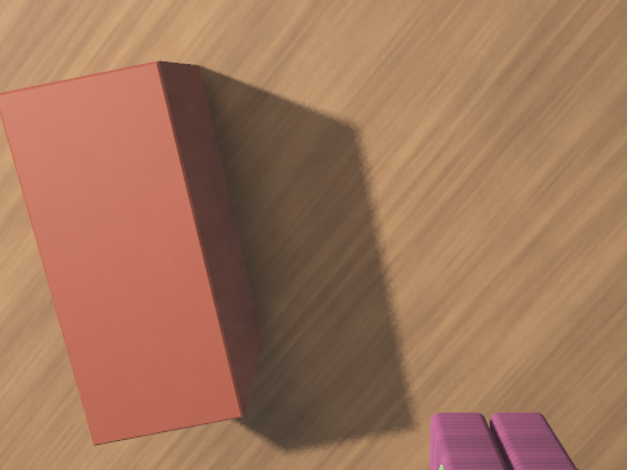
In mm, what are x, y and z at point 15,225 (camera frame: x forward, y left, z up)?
(281, 106, 3)

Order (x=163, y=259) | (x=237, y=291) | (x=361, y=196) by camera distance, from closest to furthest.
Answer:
(x=163, y=259) → (x=237, y=291) → (x=361, y=196)

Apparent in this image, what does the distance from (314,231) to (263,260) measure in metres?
0.021

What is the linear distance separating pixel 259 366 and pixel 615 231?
0.458 feet

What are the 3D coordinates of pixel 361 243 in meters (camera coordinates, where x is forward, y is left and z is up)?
(0.280, -0.017, -0.003)

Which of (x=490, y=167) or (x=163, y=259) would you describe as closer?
(x=163, y=259)

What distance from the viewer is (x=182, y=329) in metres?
0.219

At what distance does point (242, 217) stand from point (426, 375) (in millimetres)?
90

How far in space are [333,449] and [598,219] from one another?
13.1 cm

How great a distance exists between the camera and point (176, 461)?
29.8 centimetres

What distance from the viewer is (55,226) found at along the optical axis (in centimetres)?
21.4

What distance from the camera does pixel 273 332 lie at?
28.7cm

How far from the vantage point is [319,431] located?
0.295m

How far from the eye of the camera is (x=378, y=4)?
0.264 metres

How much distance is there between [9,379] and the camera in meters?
0.293

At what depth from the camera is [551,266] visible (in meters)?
0.280

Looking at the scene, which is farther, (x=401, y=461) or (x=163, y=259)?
(x=401, y=461)
